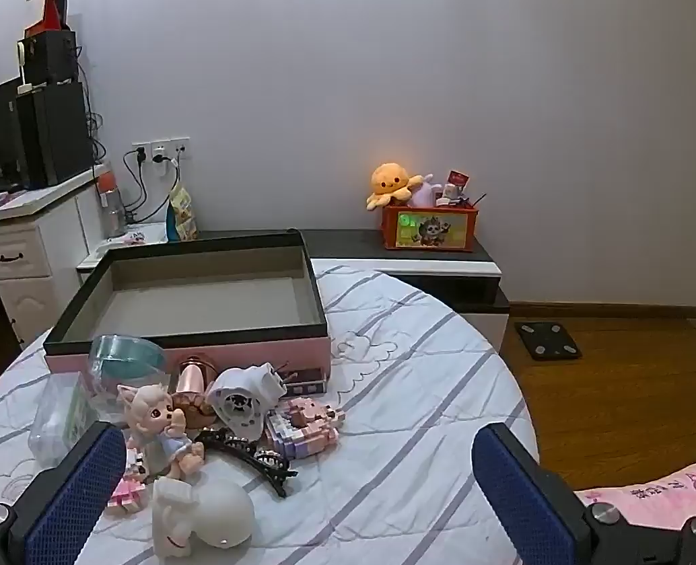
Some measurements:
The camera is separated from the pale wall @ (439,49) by 1331 mm.
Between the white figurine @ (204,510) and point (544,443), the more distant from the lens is point (544,443).
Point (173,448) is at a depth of 264 mm.
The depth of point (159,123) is 1401 mm.
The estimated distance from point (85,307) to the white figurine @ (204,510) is 322 mm.
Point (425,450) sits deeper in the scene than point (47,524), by 250 mm.
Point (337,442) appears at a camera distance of 312 mm.
